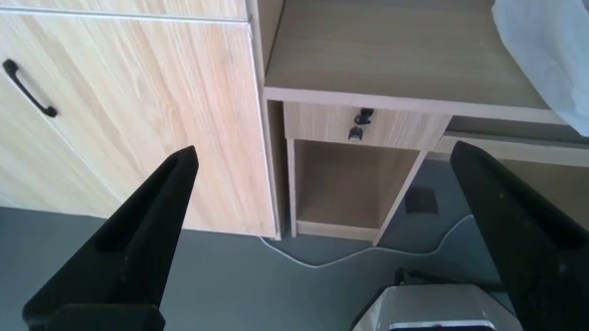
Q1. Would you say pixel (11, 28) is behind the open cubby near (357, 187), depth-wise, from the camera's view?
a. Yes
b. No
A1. b

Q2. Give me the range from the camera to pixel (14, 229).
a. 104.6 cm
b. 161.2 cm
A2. a

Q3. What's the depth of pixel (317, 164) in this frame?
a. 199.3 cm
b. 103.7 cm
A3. b

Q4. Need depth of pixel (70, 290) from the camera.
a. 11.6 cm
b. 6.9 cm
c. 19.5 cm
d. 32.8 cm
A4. b

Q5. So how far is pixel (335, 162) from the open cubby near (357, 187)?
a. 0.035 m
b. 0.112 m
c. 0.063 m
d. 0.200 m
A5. b

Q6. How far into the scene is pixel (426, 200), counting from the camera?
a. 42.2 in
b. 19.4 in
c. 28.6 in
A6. a

